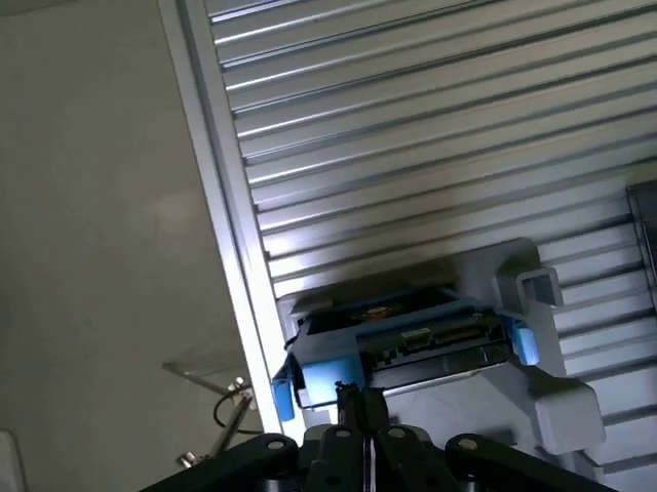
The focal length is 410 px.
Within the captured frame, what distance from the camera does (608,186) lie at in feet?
1.06

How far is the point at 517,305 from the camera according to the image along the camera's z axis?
0.952 ft

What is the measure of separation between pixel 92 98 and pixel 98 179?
238mm

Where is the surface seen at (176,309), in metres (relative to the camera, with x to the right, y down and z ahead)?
(-0.442, 0.170, 1.173)

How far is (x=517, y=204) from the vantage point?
0.32 metres

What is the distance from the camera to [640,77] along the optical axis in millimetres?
323

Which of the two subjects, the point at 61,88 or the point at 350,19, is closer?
the point at 350,19

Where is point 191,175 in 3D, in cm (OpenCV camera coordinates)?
(-39.5, -21.8, 116.8)

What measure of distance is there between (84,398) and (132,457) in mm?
229

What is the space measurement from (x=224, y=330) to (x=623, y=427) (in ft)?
3.29

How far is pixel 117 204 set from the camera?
1.18 metres

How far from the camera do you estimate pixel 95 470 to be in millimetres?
1202

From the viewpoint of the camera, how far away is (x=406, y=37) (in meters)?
0.33

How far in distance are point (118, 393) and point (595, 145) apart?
1308mm

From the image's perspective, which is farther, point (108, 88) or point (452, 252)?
point (108, 88)

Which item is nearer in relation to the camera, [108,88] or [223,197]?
[223,197]

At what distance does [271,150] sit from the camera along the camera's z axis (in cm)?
33.0

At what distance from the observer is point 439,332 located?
0.592 feet

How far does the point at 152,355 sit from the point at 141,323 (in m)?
0.10

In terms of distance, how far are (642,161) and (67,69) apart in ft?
4.61

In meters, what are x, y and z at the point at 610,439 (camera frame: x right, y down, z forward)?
(0.231, 0.154, 0.326)
